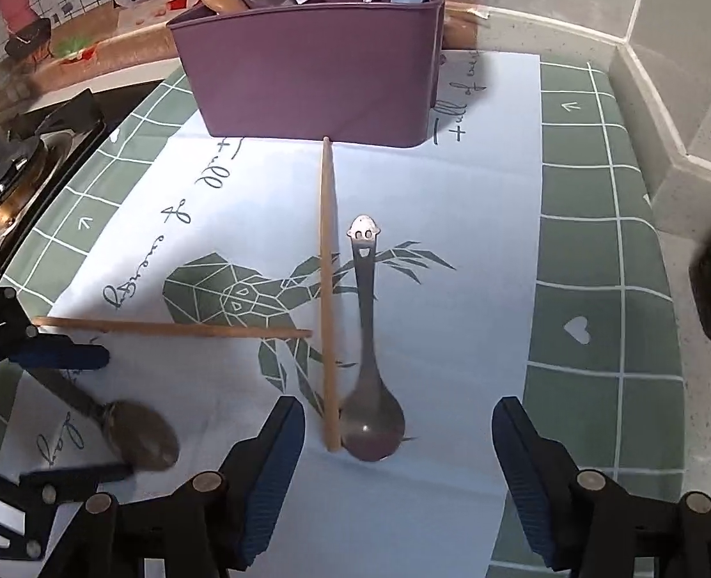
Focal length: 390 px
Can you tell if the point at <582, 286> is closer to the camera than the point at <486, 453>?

no

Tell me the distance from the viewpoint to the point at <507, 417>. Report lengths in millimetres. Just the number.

96

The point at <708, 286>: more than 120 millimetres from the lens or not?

yes

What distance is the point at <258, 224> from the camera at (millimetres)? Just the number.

237

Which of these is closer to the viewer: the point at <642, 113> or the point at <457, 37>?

point at <642, 113>

